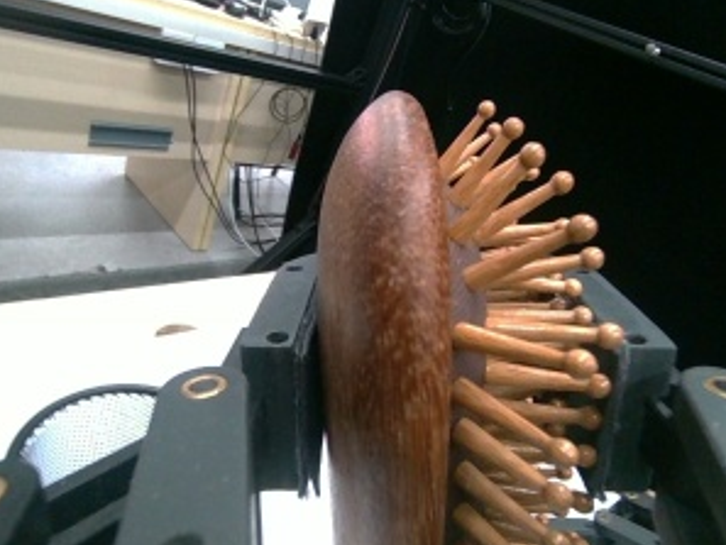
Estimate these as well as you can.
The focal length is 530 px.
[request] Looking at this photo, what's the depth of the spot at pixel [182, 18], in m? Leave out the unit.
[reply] 1.29
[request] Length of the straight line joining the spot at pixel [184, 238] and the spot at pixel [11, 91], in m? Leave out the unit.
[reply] 0.69
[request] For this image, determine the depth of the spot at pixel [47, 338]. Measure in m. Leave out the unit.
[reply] 0.42
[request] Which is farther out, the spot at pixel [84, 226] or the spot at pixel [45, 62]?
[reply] spot at pixel [84, 226]
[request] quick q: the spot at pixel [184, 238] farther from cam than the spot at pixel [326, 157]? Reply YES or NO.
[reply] YES
